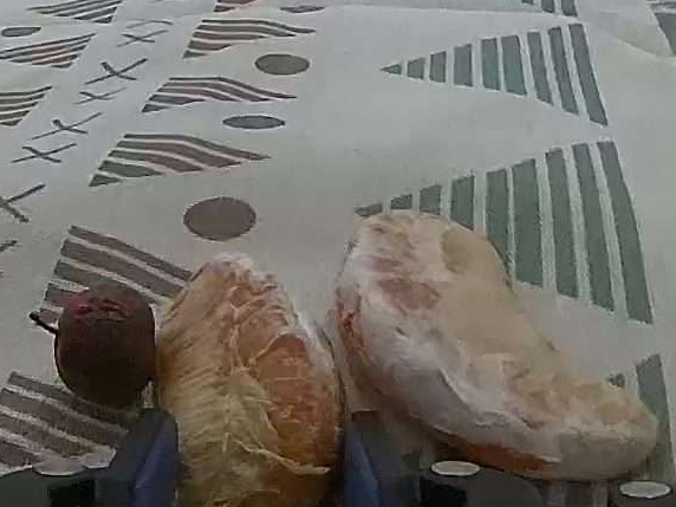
Can you confirm whether the dark red round fruit at (105, 333) is narrower than 0.4 inches? Answer yes or no. -> No.
camera fixed. does the dark red round fruit at (105, 333) move left or right to get centred horizontally? -> Right.
